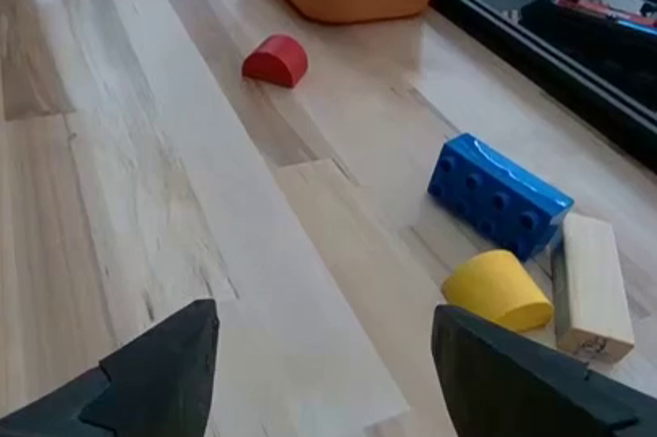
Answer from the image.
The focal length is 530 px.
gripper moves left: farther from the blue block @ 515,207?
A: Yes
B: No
A

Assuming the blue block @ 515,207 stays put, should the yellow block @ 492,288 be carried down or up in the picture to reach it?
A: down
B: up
B

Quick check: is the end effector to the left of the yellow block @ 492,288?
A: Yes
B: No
A

